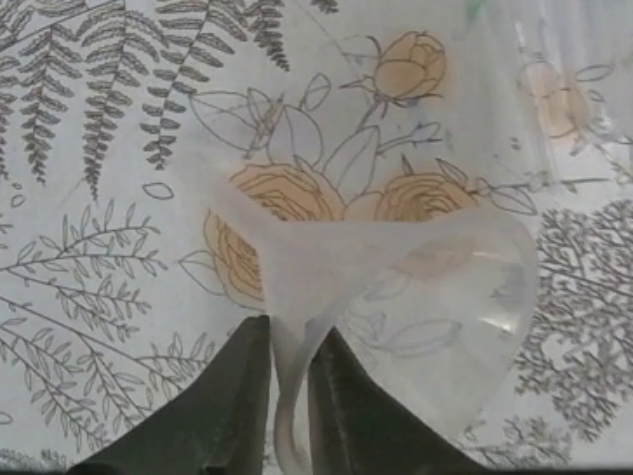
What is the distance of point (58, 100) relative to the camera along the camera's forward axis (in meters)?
0.216

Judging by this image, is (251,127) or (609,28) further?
(251,127)

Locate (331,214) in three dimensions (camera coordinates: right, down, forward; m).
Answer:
(0.004, -0.006, 0.201)

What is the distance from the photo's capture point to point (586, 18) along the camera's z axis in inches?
7.15

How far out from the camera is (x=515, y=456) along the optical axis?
0.194 meters

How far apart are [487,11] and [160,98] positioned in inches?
3.57

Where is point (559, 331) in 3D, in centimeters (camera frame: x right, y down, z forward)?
(6.1, 2.4, 18.9)

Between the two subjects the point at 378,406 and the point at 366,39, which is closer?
the point at 378,406

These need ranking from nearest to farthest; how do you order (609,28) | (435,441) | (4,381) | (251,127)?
(435,441)
(609,28)
(251,127)
(4,381)

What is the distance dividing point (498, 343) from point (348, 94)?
0.247 ft

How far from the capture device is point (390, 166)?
19.6 cm

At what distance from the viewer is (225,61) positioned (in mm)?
204

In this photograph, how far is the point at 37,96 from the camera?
0.218 m

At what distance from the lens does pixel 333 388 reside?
10.5 centimetres

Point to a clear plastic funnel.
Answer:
(428, 286)

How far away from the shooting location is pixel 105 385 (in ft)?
0.723

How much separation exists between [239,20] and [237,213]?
52 mm

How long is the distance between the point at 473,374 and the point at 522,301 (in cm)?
2.3
